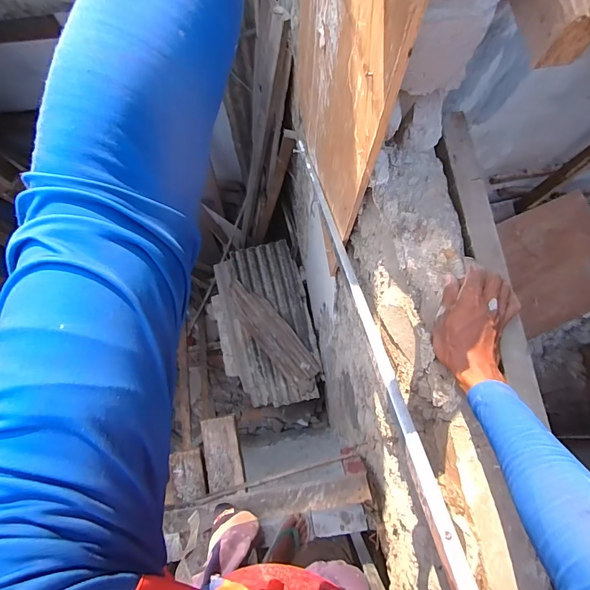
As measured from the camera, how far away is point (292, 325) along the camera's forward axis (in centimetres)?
263.5

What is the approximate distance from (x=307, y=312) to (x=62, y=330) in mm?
2440

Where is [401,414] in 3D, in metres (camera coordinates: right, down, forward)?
(0.133, 0.149, 0.480)

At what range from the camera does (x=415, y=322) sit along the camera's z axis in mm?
518

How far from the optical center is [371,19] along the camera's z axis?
393 mm

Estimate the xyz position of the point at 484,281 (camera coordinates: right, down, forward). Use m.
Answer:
(0.235, -0.017, 0.476)

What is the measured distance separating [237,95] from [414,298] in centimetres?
222.9

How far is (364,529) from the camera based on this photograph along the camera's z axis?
1.308 metres

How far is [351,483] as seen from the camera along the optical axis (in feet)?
3.231

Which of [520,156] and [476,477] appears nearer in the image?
[476,477]

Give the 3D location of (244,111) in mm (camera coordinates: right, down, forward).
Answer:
(-320, -1175, 2453)

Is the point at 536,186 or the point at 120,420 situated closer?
the point at 120,420

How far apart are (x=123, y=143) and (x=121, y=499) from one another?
0.163 m

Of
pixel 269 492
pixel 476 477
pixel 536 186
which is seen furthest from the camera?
pixel 536 186

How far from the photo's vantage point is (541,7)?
0.346 meters

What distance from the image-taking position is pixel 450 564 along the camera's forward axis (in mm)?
357

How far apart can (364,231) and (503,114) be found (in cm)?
88.5

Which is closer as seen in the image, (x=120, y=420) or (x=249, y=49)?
(x=120, y=420)

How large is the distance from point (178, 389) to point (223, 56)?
2646mm

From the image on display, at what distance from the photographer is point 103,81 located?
17.3 cm

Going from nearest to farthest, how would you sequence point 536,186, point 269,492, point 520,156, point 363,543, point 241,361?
point 269,492
point 363,543
point 520,156
point 536,186
point 241,361

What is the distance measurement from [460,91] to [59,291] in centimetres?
114.3

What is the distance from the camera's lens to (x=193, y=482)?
1314mm
